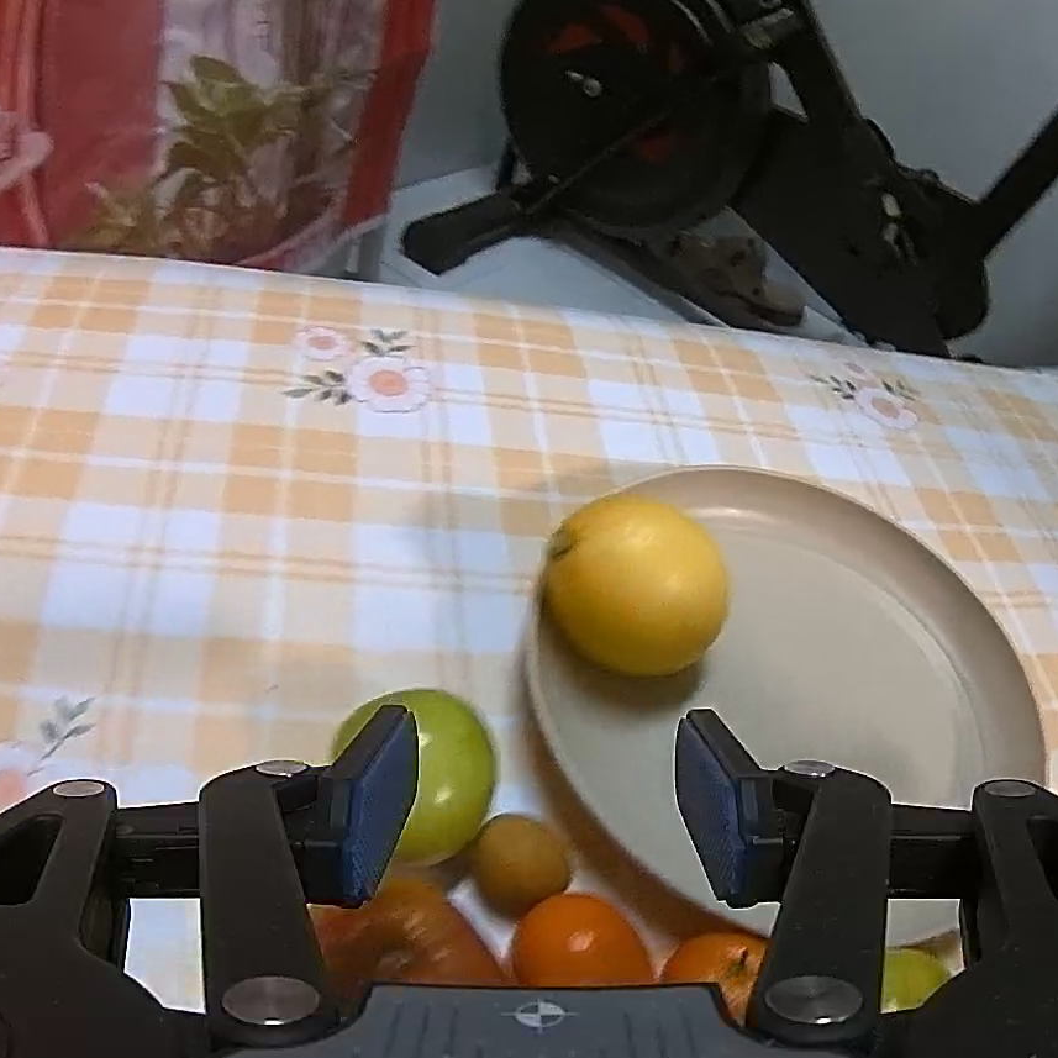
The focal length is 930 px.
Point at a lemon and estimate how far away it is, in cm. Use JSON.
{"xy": [632, 585], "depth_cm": 27.4}
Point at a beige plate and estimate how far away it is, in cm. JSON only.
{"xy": [852, 652], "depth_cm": 33.6}
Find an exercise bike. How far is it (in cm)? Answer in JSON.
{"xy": [638, 56], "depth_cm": 122.6}
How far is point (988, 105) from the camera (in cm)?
120.1
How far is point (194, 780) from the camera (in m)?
0.246
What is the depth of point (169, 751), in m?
0.250
